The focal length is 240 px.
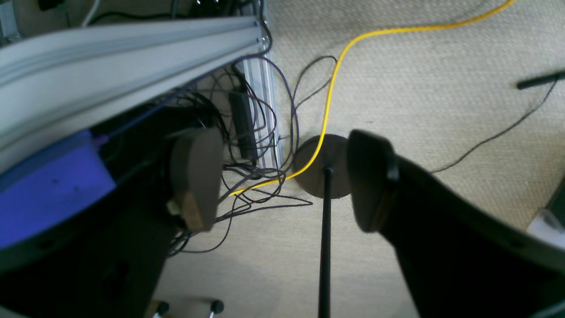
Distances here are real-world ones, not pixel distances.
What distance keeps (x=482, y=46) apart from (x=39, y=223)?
29.46 inches

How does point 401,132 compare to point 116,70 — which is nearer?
point 116,70

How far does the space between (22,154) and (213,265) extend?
3.696ft

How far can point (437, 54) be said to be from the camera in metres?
0.549

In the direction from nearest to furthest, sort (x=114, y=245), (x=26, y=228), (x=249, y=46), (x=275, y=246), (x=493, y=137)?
(x=114, y=245)
(x=26, y=228)
(x=249, y=46)
(x=493, y=137)
(x=275, y=246)

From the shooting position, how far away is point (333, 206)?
820mm

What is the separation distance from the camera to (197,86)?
2.253 feet

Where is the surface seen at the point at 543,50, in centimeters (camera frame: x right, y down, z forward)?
(55.7, -23.4, 50.7)

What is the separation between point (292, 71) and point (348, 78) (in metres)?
0.142

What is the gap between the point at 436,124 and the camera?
2.072ft

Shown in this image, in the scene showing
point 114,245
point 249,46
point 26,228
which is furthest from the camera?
point 249,46

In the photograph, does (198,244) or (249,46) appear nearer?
(249,46)

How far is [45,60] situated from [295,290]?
1.189 m

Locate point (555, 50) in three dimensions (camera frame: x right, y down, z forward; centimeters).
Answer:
(57.9, -23.3, 50.2)

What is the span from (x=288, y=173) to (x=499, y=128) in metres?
0.574

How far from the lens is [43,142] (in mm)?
137

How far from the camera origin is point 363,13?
0.530 m

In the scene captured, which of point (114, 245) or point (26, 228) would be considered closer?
point (114, 245)

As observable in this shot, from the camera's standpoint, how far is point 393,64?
577 mm

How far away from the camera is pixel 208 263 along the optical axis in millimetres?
1124

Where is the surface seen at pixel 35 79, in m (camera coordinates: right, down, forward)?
(-0.136, -0.044, 0.130)

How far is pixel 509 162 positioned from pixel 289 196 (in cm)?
63.0

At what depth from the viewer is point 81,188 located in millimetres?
143
